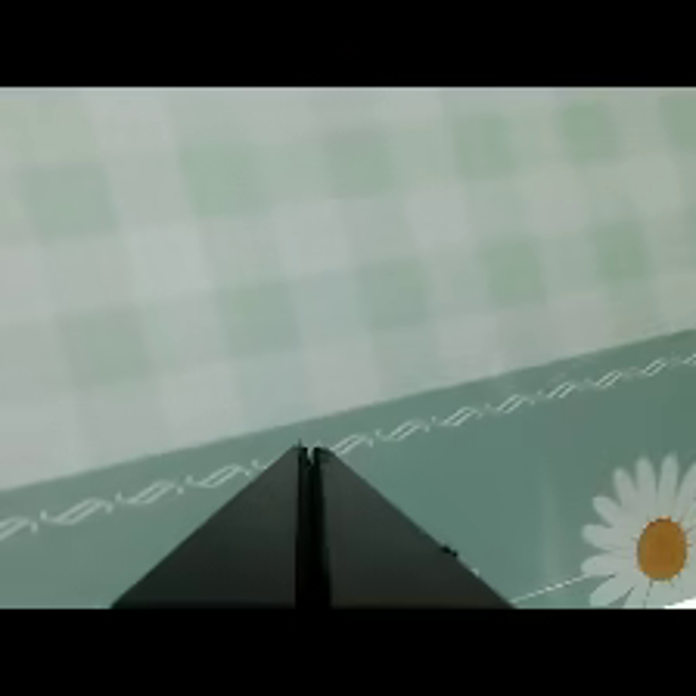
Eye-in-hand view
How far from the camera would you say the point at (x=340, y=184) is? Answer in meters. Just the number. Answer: 0.392
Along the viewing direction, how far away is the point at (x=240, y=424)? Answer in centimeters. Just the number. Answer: 37.6
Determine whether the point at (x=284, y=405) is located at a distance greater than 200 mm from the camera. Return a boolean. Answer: true
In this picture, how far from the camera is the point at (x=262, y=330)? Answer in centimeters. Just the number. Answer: 38.0
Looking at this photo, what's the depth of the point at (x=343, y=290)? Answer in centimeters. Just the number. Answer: 39.3
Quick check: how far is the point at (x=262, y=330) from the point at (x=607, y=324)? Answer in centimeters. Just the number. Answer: 20.8
